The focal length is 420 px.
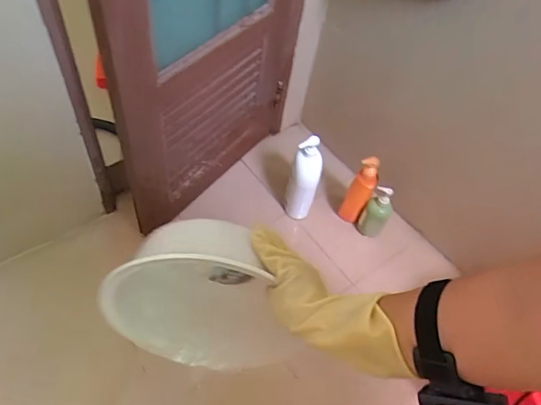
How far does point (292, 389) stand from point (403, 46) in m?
1.052

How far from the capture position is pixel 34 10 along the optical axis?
754 millimetres

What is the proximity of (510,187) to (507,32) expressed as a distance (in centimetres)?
46.1

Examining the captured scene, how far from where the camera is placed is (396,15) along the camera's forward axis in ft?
3.951

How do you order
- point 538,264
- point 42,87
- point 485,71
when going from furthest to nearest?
1. point 485,71
2. point 42,87
3. point 538,264

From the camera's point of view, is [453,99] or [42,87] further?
[453,99]

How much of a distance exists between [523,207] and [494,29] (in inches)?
21.42

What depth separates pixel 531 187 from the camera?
1287mm

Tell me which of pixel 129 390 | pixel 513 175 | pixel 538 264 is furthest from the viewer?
pixel 513 175

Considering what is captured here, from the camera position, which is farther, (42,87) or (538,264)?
(42,87)

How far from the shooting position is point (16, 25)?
30.64 inches

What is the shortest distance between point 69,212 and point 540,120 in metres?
1.325

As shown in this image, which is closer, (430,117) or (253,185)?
(430,117)

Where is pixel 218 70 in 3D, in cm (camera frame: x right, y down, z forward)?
(-13.5, -34.1, 109.2)

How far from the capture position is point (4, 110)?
3.039 ft

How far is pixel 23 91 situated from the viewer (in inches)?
35.06

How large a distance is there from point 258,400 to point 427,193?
797 mm

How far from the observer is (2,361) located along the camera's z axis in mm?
994

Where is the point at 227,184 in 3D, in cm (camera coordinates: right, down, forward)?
(-14.3, -5.9, 139.0)

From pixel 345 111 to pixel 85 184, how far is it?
94.7 centimetres

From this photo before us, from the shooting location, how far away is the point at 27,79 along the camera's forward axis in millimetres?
869

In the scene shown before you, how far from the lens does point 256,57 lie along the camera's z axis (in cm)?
123.6

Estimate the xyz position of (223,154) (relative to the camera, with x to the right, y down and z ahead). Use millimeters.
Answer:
(-152, -153, 1347)
